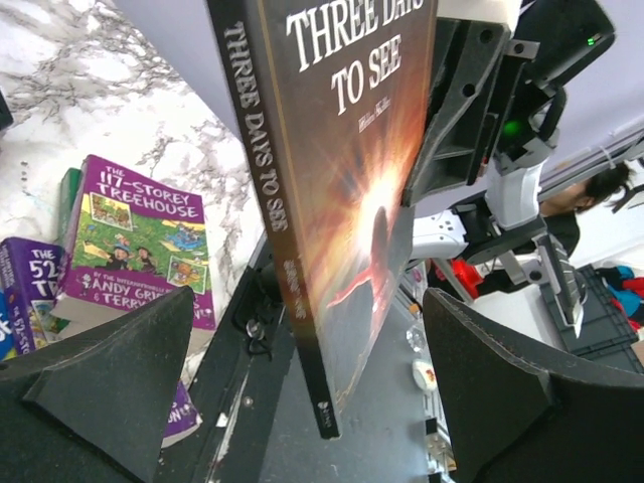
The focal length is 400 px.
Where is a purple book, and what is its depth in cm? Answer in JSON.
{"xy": [135, 240], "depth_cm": 37.5}
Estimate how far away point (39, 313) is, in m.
0.31
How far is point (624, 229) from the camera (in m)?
2.47
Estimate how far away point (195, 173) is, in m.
0.61
